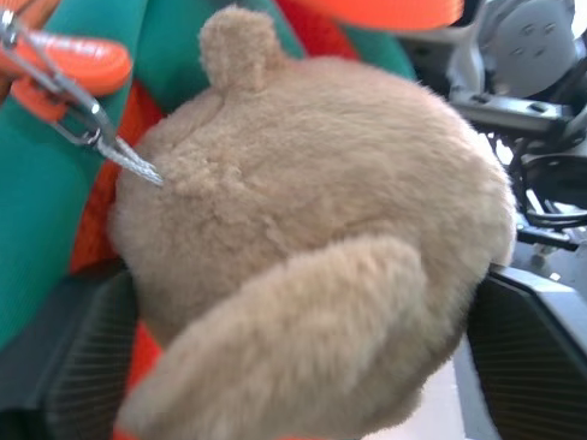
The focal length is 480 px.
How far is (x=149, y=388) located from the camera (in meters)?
0.067

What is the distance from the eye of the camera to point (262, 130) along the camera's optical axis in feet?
0.291

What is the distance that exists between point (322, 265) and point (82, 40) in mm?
59

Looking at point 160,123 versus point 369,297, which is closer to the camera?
point 369,297

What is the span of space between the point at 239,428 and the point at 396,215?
0.043 m

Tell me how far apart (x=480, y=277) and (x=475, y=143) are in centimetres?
2.5

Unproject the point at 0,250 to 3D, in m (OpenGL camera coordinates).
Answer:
(-0.052, -0.005, -0.081)

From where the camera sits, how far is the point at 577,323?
0.071 metres

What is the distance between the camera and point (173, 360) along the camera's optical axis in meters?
0.068

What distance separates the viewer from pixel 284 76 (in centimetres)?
9.4

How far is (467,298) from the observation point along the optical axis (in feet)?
0.288

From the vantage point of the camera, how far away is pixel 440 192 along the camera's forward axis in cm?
8.5

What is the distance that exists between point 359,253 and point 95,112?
51mm

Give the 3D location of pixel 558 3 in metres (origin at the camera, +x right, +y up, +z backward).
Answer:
(0.132, 0.108, -0.246)

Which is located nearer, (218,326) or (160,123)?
(218,326)

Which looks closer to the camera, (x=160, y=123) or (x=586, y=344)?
(x=586, y=344)

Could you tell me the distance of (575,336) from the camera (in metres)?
0.069

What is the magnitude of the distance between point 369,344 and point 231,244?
0.095 feet

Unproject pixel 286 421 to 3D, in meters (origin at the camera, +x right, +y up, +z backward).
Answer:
(-0.001, -0.029, -0.066)

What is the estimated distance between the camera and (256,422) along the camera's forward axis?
0.064 meters
